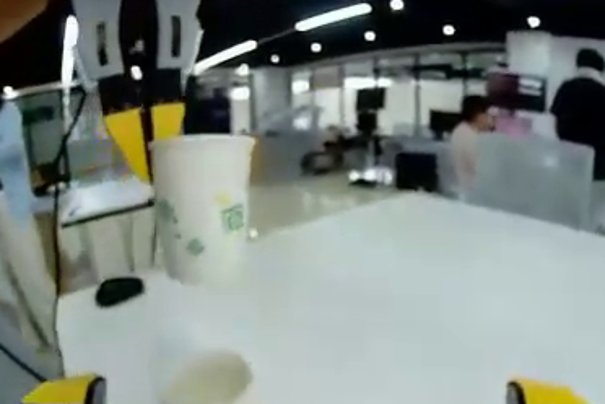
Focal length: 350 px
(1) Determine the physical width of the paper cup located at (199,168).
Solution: 0.056 meters
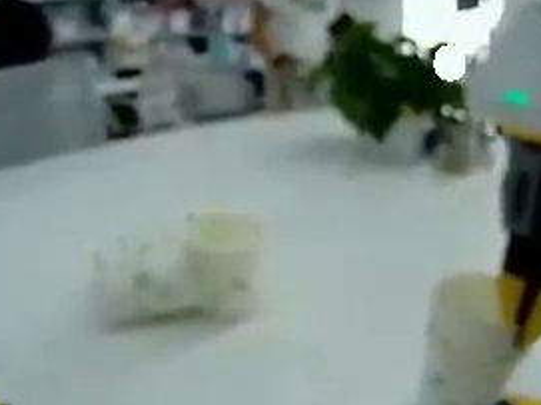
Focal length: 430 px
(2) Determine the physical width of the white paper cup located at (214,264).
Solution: 0.063 meters
